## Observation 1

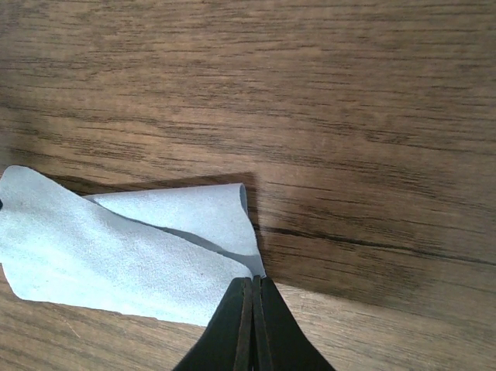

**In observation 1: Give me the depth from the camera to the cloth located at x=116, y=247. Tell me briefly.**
About 4.4 in.

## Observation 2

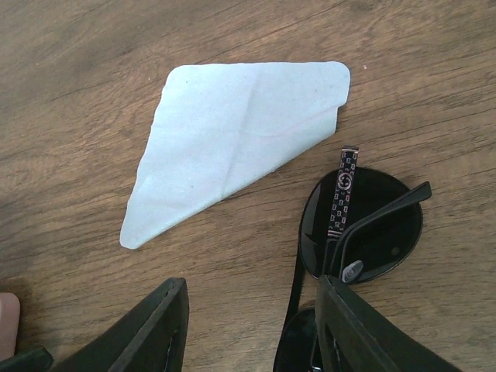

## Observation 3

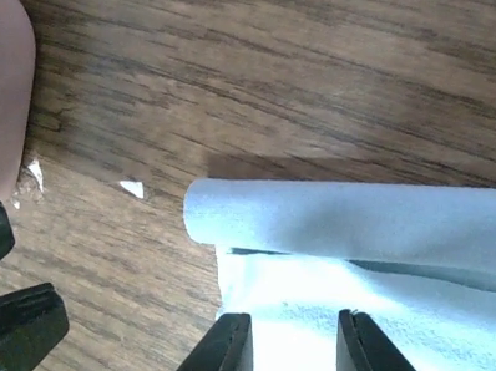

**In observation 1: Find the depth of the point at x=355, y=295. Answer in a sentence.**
The depth is 3.8 in.

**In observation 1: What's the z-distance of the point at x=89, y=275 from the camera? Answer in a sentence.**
I'd estimate 4.7 in.

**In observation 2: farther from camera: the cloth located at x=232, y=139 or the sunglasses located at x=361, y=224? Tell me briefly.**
Farther: the cloth

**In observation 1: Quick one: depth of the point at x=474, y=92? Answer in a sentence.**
It's roughly 2.9 in from the lens.

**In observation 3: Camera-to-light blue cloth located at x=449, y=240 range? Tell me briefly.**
About 3.5 in from the camera.

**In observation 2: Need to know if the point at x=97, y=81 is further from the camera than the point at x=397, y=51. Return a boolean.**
True

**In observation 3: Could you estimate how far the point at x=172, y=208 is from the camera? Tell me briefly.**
5.1 in from the camera.

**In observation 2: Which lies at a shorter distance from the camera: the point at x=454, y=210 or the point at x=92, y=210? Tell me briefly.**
The point at x=454, y=210, by the look of it.

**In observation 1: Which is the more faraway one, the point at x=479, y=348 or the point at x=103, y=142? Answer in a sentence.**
It's the point at x=103, y=142.

